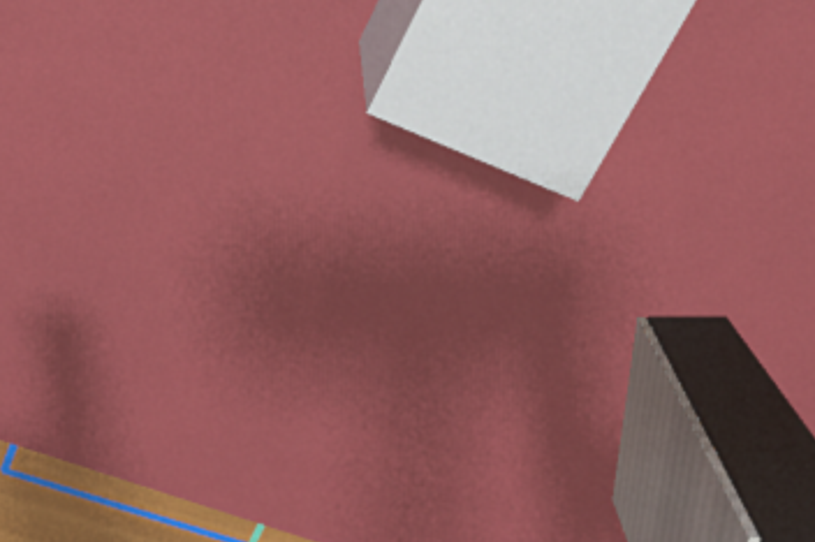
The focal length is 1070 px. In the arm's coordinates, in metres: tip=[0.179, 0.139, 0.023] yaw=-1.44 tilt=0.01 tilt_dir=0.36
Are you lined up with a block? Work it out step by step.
Block: at (517, 31)
Spot straight below the gripper: (263, 98)
Offset right in the picture ≈ 0.038 m
Offset up in the picture ≈ 0.023 m
Picture right, in the arm's axes = (cos(yaw), sin(yaw)) = (cos(-1.44), sin(-1.44)) = (0.130, -0.991)
Picture up, in the arm's axes = (-sin(yaw), cos(yaw)) = (0.991, 0.130)
Move = offset right * picture right + offset up * picture up = 0.038 * (0.130, -0.991) + 0.023 * (0.991, 0.130) = (0.028, -0.035) m
Target = tip + move = (0.179, 0.139) + (0.028, -0.035) = (0.207, 0.104) m
Length of the move = sqrt(0.028^2 + (-0.035)^2) = 0.045 m
Lined up (within 0.02 m)? 0.045 >= 0.02, so no
